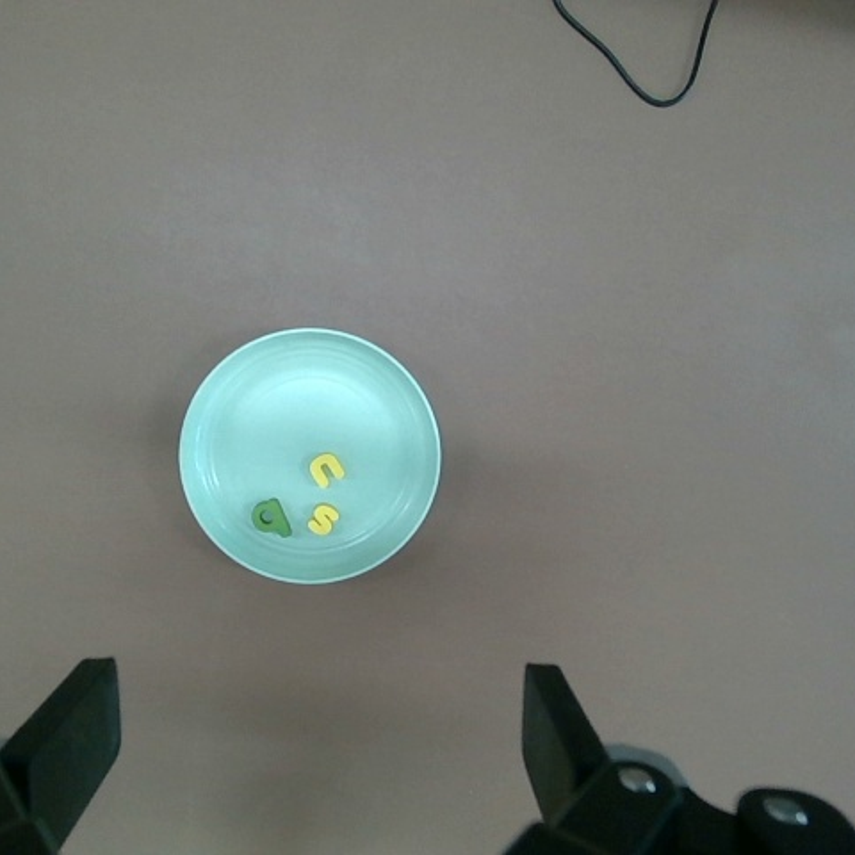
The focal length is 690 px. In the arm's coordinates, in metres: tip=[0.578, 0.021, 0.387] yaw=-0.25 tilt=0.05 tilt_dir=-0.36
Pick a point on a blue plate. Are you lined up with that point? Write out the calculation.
Blue plate: at (310, 437)
Spot straight below the gripper: (332, 447)
Offset right in the image ~ -0.017 m
Offset up in the image ~ 0.008 m
Image right, in the arm's axes = (cos(yaw), sin(yaw)) = (cos(-0.25), sin(-0.25)) = (0.969, -0.247)
Image up, in the arm's axes = (-sin(yaw), cos(yaw)) = (0.247, 0.969)
Move = offset right * image right + offset up * image up = -0.017 * (0.969, -0.247) + 0.008 * (0.247, 0.969) = (-0.014, 0.012) m
Goal = tip + move = (0.578, 0.021) + (-0.014, 0.012) = (0.564, 0.033) m
Length of the move = sqrt((-0.014)**2 + 0.012**2) = 0.018 m
Lined up (within 0.02 m)? 0.018 < 0.02, so yes
